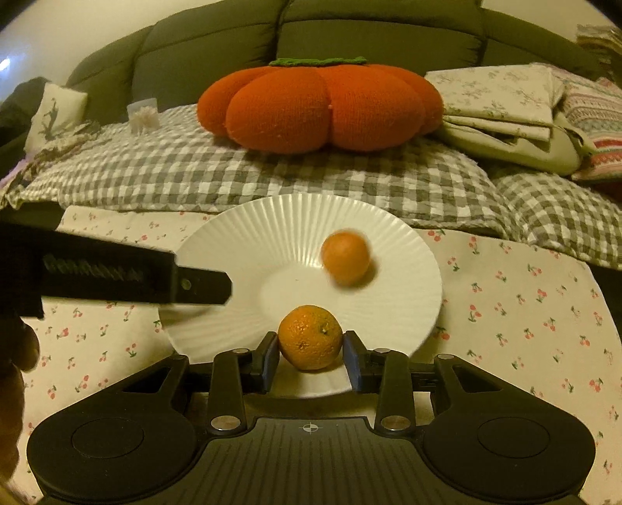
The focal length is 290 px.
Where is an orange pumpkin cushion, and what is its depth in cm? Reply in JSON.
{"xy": [290, 106], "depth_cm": 27.8}
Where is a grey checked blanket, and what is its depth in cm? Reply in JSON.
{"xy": [175, 167], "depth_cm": 35.5}
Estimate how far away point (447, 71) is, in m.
0.496
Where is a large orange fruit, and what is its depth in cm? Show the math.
Pixel: (310, 332)
Edge pixels: (287, 315), (333, 361)
Size in the image = √((333 − 287)² + (361 − 315)²) = 65 px
True size ≈ 3.1 cm
Depth = focal length × true size ÷ size in the image = 290 × 3.1 ÷ 65 = 13.8 cm
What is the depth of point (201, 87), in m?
0.734
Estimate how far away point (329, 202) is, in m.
0.286
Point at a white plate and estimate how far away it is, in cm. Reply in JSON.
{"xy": [266, 242], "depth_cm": 27.1}
